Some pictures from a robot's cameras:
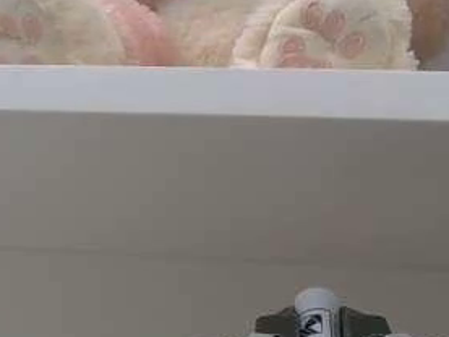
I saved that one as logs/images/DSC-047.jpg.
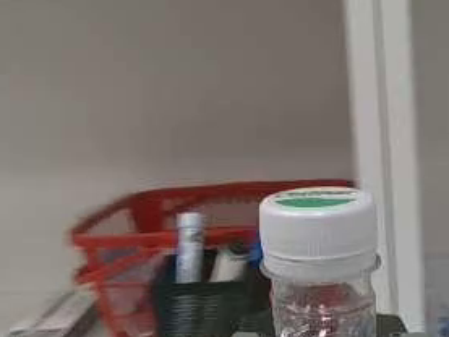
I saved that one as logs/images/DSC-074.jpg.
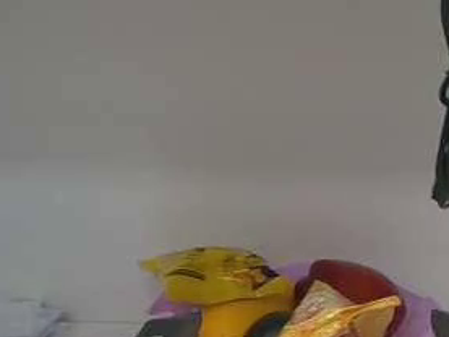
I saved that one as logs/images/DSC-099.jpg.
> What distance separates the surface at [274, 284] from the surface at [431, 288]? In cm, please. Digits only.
18.6
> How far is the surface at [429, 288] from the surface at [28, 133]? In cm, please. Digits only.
39.0
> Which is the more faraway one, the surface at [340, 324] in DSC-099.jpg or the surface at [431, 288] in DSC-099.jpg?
surface at [431, 288] in DSC-099.jpg
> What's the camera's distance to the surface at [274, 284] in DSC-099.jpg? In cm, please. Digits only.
47.6
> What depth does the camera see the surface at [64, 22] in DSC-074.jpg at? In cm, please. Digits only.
68.5
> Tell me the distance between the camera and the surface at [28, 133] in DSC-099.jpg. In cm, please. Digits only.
57.4
